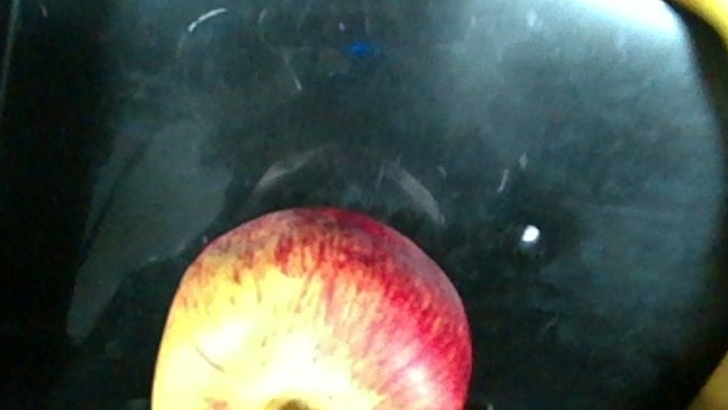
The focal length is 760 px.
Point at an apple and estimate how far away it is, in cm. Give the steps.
Pixel: (311, 375)
Edge pixels: (156, 371), (463, 408)
Span in pixels = √((463 - 156)² + (408 - 371)²) = 309 px
Real span ≈ 5.9 cm
Depth = focal length · real span / span in pixels = 760 · 5.9 / 309 = 14.5 cm
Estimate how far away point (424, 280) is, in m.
0.149
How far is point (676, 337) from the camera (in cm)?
21.0
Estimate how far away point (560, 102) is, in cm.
19.9
